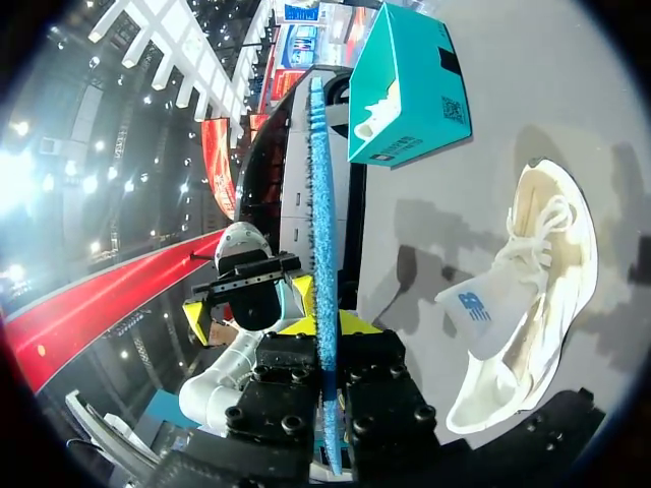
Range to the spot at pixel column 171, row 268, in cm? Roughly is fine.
424cm.
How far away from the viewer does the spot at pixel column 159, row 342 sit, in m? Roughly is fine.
3.68m.
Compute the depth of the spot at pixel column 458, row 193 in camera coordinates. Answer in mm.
327mm.
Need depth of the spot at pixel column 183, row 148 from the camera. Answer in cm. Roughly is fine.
454cm.
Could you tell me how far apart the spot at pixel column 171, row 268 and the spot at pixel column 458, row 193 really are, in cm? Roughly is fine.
578cm.
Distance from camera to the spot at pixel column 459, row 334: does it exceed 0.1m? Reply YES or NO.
YES.
